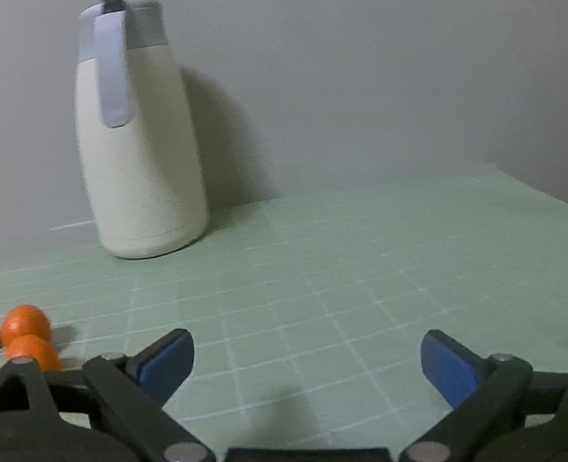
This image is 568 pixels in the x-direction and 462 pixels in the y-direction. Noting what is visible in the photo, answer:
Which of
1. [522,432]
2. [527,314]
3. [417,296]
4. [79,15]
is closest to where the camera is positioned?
[522,432]

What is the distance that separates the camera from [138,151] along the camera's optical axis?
36.7cm

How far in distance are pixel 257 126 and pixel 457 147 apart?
30.7cm

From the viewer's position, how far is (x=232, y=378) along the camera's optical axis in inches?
9.18

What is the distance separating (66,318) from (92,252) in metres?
0.14

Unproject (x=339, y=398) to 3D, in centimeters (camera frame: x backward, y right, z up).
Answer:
(-20.7, 2.9, -8.9)

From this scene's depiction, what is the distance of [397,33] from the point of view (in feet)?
1.68

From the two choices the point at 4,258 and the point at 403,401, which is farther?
the point at 4,258

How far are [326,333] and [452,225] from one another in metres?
0.21

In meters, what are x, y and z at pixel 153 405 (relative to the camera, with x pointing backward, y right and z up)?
(-0.071, -0.025, -0.033)

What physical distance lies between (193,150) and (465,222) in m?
0.29

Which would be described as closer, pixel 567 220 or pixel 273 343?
pixel 273 343

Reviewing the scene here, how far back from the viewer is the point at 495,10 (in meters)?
0.52

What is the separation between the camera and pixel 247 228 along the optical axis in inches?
17.87

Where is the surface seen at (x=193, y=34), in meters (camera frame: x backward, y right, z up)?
(-0.465, -0.115, 0.244)

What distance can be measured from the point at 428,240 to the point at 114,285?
0.30 metres

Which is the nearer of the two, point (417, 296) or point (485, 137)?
point (417, 296)

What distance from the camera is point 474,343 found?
227 millimetres

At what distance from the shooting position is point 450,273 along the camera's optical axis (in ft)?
1.01

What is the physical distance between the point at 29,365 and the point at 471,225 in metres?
0.40

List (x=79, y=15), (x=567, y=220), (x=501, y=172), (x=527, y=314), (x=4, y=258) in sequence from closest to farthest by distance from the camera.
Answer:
(x=527, y=314), (x=567, y=220), (x=79, y=15), (x=4, y=258), (x=501, y=172)

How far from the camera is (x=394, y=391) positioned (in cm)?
20.4

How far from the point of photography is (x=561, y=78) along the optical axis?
1.927 ft
